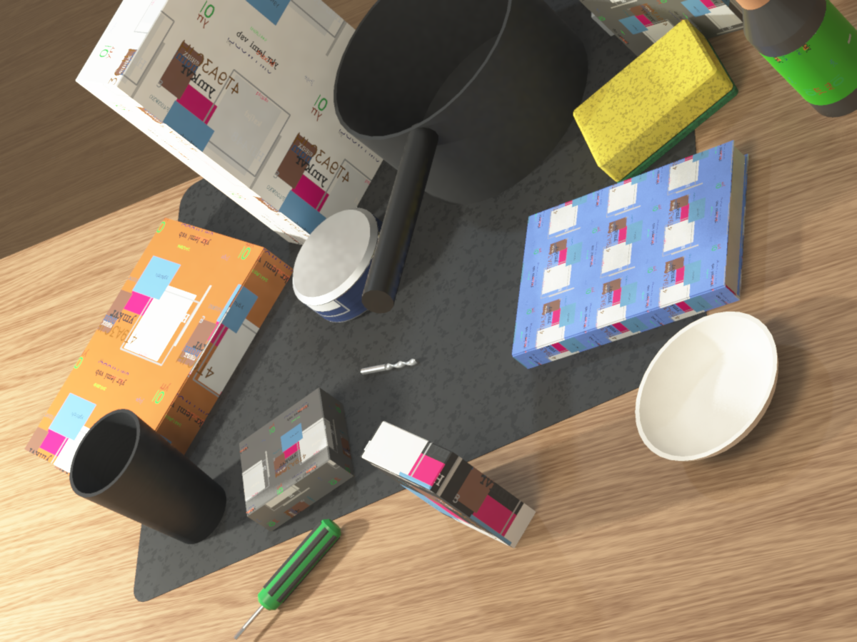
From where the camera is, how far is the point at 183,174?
3521 millimetres

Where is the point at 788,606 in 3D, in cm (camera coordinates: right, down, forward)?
(20.7, 16.4, 130.9)

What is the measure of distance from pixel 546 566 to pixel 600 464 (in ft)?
0.244

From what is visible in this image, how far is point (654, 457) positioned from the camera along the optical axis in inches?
56.65

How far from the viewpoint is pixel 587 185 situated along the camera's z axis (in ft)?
5.304

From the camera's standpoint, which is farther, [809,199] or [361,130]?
[361,130]

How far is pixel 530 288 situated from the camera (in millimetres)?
1571

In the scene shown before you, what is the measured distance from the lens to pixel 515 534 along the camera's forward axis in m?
1.477

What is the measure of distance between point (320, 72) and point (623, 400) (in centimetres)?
41.4

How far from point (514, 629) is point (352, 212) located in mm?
412

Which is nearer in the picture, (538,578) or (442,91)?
(538,578)

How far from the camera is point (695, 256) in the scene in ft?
4.852

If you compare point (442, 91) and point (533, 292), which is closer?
point (533, 292)

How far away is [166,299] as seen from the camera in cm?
183.5

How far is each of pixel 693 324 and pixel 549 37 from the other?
30.7cm

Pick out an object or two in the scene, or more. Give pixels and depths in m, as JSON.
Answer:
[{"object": "screwdriver", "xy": [296, 568], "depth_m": 1.592}]

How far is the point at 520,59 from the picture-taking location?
1623 mm

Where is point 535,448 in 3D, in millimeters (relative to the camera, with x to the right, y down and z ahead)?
(71, 85, 1515)
